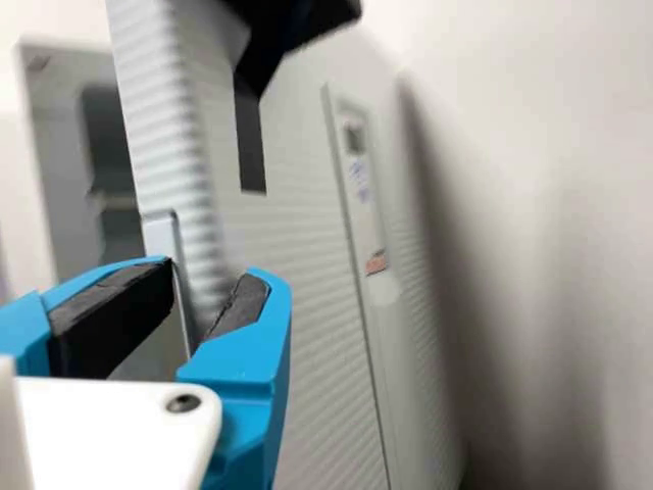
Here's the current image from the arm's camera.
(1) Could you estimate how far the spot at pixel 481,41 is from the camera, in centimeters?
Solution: Roughly 39.7 cm.
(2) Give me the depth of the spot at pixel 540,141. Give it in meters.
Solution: Roughly 0.383 m.
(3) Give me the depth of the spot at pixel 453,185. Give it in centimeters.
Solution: 39.8 cm.
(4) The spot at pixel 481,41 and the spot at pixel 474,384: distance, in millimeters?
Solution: Estimated: 294 mm.
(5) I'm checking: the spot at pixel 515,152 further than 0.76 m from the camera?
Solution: no
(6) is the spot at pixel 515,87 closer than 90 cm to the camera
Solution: yes
